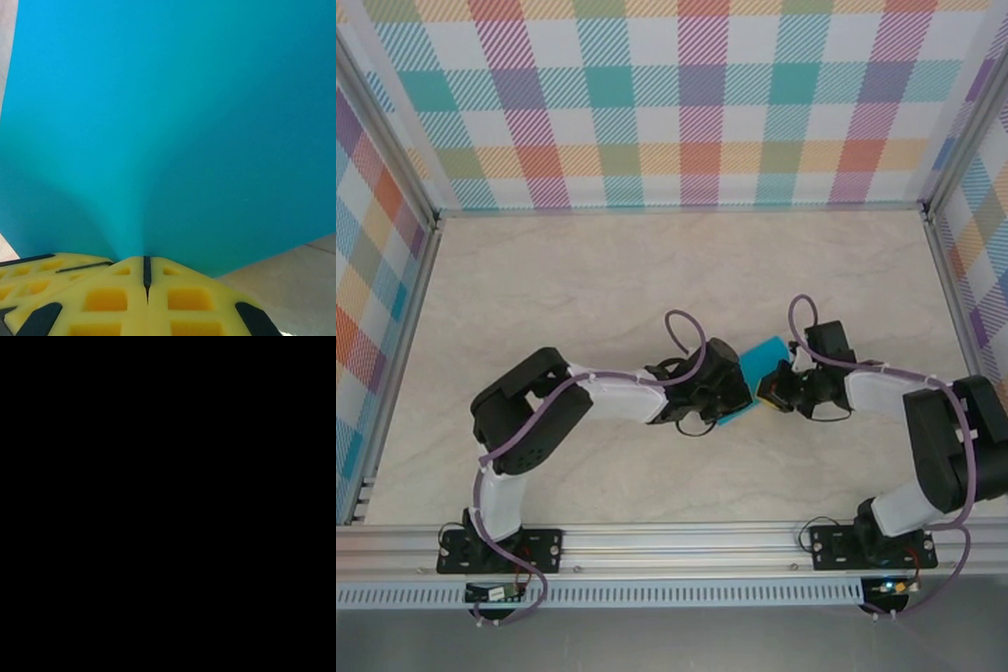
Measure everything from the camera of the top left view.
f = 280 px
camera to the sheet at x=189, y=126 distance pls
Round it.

0.08 m.

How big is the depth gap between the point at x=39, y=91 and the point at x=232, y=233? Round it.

0.03 m.

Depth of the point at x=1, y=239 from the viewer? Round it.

0.24 m.

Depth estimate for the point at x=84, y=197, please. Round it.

0.11 m.

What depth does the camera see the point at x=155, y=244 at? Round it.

0.09 m.

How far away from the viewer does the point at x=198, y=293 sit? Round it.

0.07 m.

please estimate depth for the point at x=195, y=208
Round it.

0.08 m.

